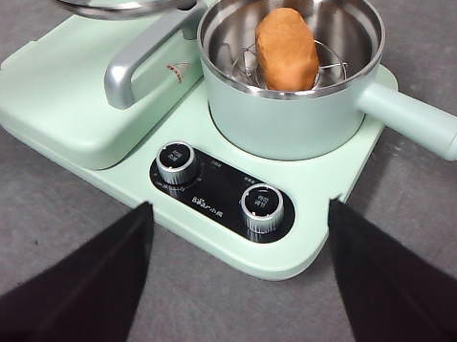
Q1. Would the potato be described as being to the right of the gripper? Reply YES or NO.
A1. YES.

Q2. Which way — left or right — should the gripper slide to avoid the control dials?
A2. Left.

Q3. Looking at the picture, is the potato down or up from the control dials? Just say which.
A3. Up.

